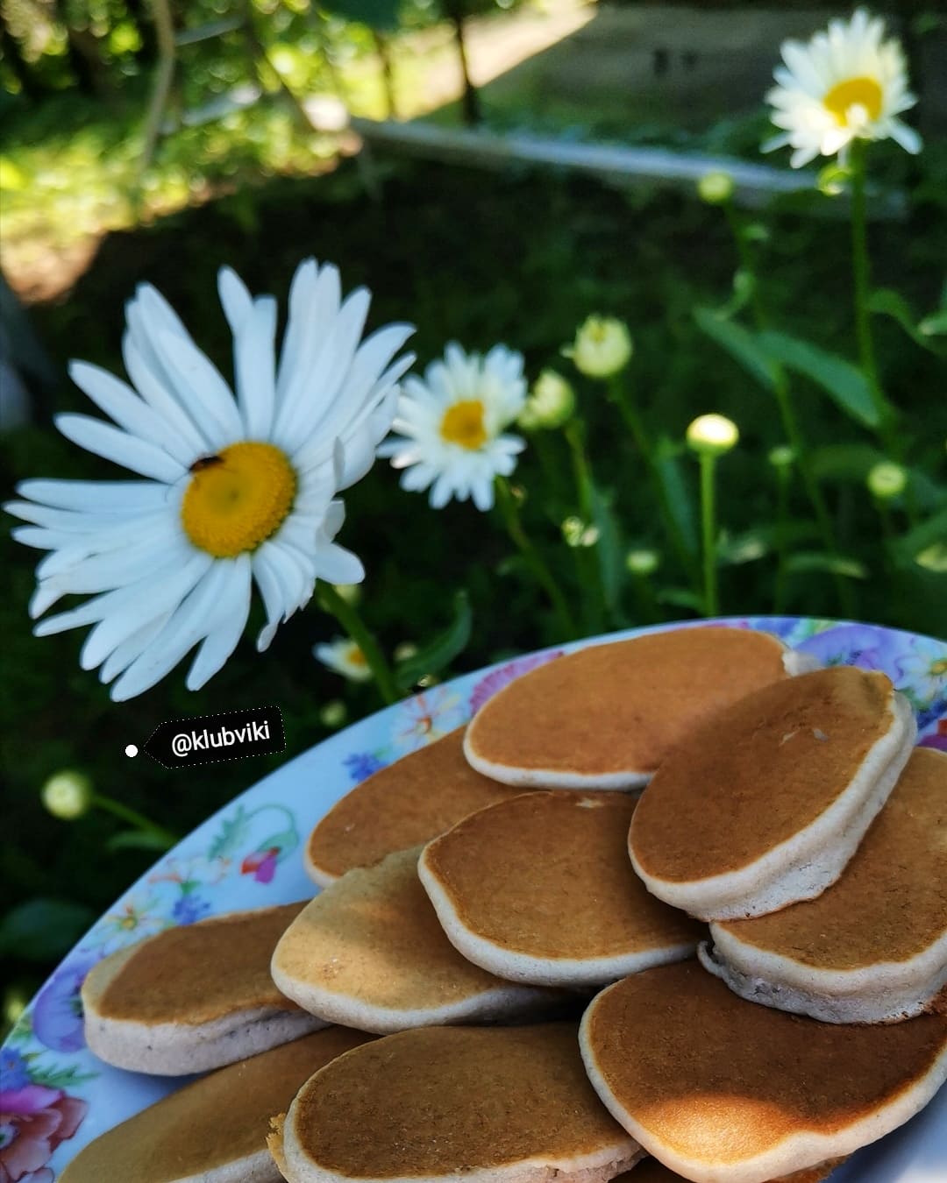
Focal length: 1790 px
0.057 m: is the daisy at 213,479 wider than that?
(A) No
(B) Yes

(B)

Please report the distance between the lens and the round pancake at 615,707.
(A) 0.10 m
(B) 0.20 m
(C) 0.73 m
(D) 0.38 m

(D)

How far back from the lens is the daisy at 213,479?
(A) 0.18 m
(B) 0.80 m
(C) 0.38 m

(C)

